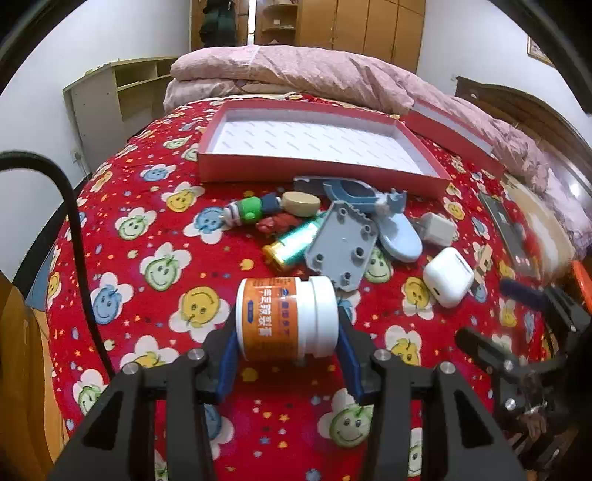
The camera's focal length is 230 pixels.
- When you look at this photo, can you tell me which of the two, the orange label or the red box @ (235, 166), is positioned farther away from the camera that took it?
= red box
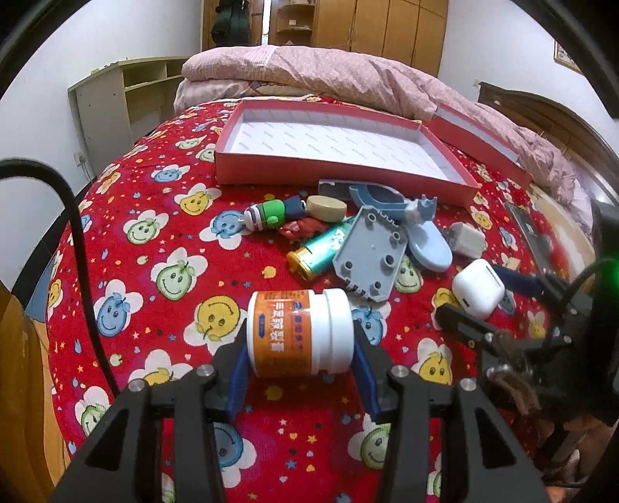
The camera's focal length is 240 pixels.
- When you look at this photo, can you tell me which of the two, the green-and-gold battery or the orange label, is positioned farther away from the camera that took it?
= green-and-gold battery
